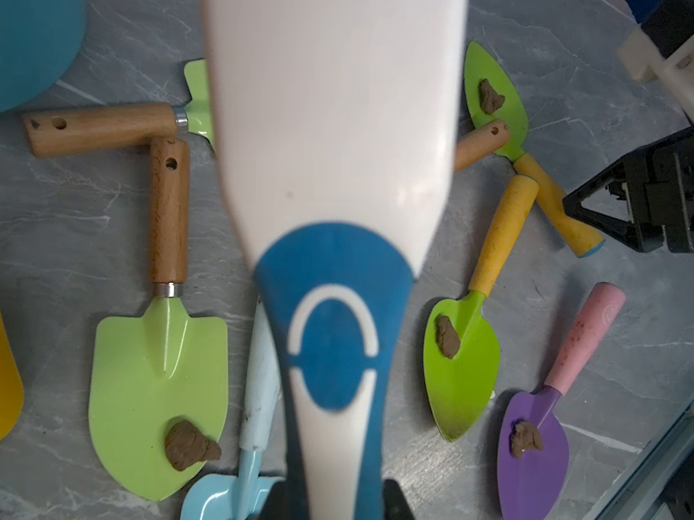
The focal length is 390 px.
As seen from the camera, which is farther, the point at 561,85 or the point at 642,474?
the point at 561,85

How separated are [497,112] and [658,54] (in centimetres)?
13.5

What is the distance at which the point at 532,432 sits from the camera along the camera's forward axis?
0.31m

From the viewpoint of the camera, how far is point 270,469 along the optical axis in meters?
0.24

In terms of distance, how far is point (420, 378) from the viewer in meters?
0.29

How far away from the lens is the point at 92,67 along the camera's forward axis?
10.27 inches

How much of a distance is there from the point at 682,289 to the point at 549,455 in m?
0.27

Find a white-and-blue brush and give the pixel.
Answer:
(337, 116)

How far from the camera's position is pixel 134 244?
0.797 feet

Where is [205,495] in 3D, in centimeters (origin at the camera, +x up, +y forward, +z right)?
(-12.5, 21.5, -8.0)

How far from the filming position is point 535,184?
1.090 ft

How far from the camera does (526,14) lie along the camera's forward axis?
456 millimetres

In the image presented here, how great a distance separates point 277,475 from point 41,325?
159 millimetres

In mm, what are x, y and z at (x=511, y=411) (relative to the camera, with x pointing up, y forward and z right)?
(-113, 309, 129)

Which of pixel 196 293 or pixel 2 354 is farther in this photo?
pixel 196 293

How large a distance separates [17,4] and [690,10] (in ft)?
1.20

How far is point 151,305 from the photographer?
0.23 m

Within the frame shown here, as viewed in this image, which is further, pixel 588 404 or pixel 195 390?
pixel 588 404
